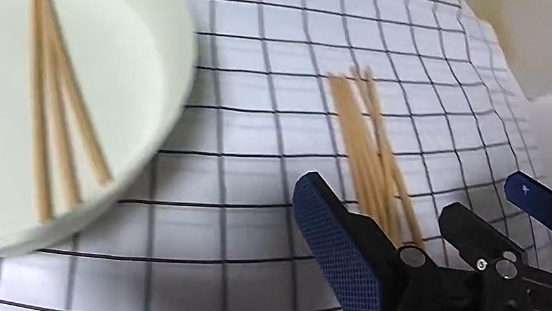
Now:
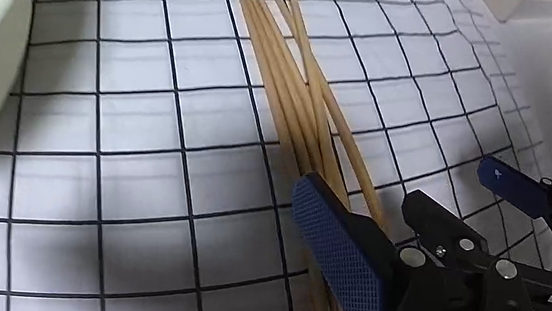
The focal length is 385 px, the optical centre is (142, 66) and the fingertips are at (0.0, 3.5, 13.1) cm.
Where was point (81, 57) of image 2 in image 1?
[203, 121]
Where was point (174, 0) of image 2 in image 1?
[277, 76]
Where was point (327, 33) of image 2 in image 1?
[394, 112]
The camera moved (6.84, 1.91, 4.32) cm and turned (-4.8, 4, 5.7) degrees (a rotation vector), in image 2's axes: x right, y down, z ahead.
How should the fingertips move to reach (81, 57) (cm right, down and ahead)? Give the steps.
Same point in image 1: (203, 121)
Lens distortion: small
Without the rotation = (203, 121) rotated by (4.8, -4, -5.7) degrees = (179, 83)
Parallax in x = 179 − 81 = 98 px
Pixels from centre = 179 − 142 = 37 px
Depth = (focal length × move right − pixels from centre × move ahead) ÷ parallax = (385 × 6.84 − 37 × 4.32) ÷ 98 = (2633.4 − 159.84) ÷ 98 = 2473.56 ÷ 98 = 25.2 cm
Right of the camera = (x − centre x) × depth ÷ focal length = (81 − 142) × 25.2 ÷ 385 = -4.0 cm
Down from the camera = (y − centre y) × depth ÷ focal length = (57 − 66) × 25.2 ÷ 385 = -0.6 cm
Offset = (right, down, depth) − fingertips = (-4.0, -0.6, 25.2) − (0.0, 3.5, 13.1) = (-4.0, -4.1, 12.1) cm
If I closed now, would that point be between the fingertips? no
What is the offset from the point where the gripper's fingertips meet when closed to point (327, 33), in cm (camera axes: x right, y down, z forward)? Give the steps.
Same point in image 1: (394, 112)
Lens distortion: too large to triangulate
Estimated depth ≈ 26.6 cm
Right of the camera ≈ 14.0 cm
Down from the camera ≈ -2.5 cm
Offset = (right, down, depth) − fingertips = (14.0, -2.5, 26.6) − (0.0, 3.5, 13.1) = (14.0, -6.0, 13.5) cm
If I closed now, would that point be between the fingertips? no
